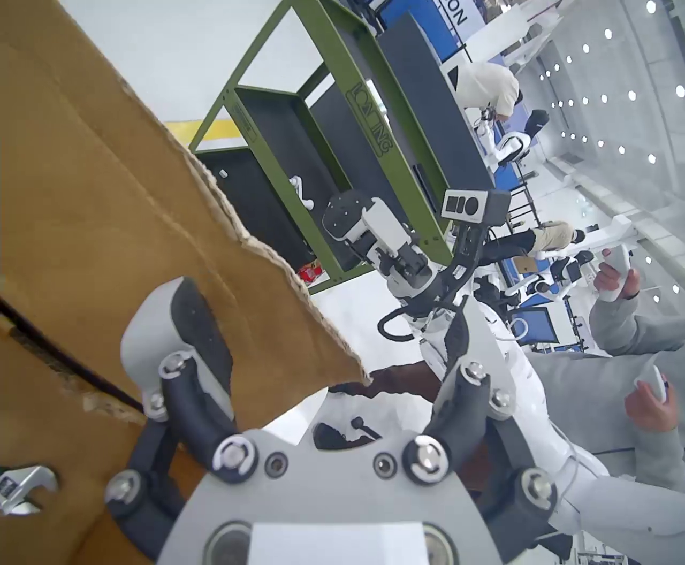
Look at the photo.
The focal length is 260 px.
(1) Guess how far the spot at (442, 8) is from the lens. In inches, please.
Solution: 146.4
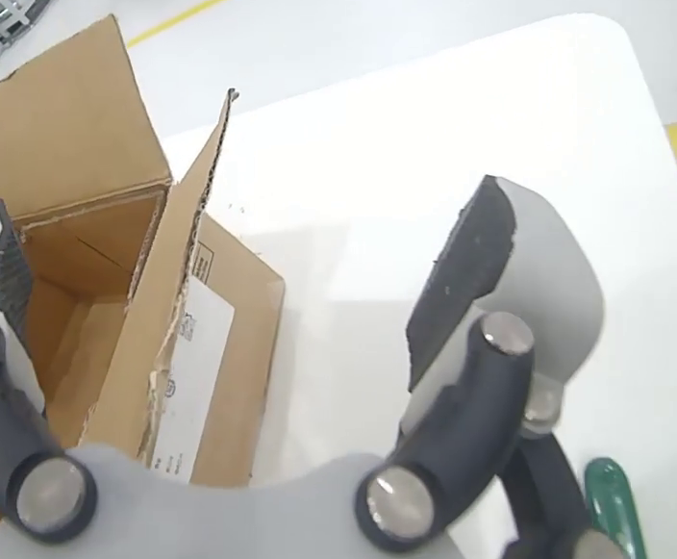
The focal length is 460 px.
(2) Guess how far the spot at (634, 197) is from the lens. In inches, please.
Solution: 13.4
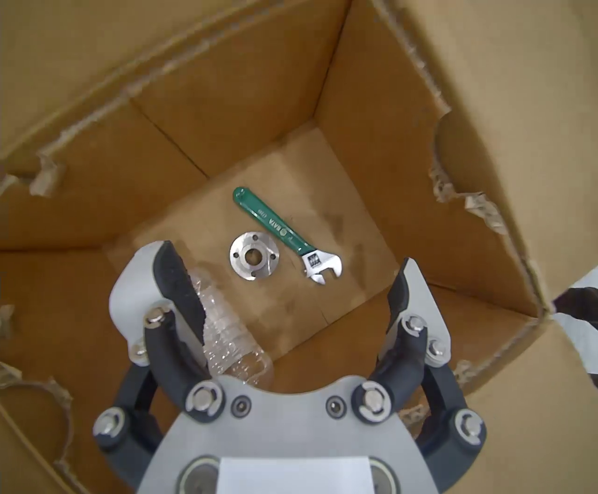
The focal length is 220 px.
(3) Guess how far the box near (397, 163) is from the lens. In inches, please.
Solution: 6.7
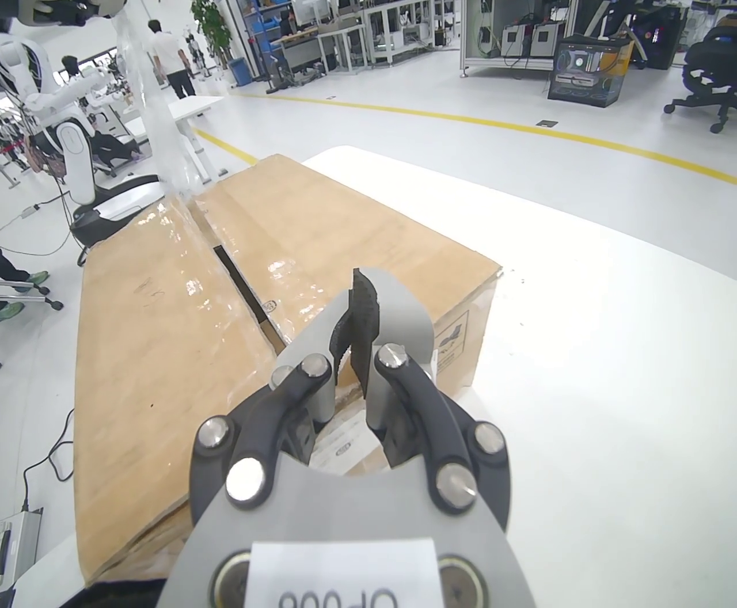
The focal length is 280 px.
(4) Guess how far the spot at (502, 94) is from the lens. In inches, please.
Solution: 93.0
